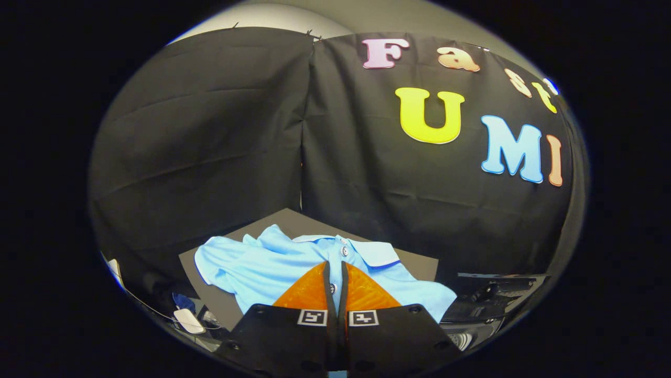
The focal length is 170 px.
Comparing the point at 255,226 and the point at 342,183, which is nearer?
the point at 255,226

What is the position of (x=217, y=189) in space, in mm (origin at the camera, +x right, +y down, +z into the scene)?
(-505, -34, 580)

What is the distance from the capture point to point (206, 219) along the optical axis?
0.57 metres

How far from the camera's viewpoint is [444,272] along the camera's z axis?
70.9 cm

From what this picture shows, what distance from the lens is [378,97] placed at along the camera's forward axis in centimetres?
68.8

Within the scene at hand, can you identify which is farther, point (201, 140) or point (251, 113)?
point (251, 113)

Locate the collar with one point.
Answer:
(375, 253)

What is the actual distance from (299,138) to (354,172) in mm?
338

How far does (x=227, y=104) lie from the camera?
1.593 feet

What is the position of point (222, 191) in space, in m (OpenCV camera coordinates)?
(-0.491, -0.022, 0.598)

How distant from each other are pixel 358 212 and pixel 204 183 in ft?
2.50

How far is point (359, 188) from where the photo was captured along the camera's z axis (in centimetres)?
85.8

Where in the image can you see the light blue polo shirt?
(273,265)

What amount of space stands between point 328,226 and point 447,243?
0.66 metres

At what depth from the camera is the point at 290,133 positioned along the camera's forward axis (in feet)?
2.47

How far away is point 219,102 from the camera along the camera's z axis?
457 millimetres

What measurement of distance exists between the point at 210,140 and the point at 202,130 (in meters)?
0.07

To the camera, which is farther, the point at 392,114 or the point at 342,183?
the point at 342,183

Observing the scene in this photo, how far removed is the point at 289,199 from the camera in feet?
2.79
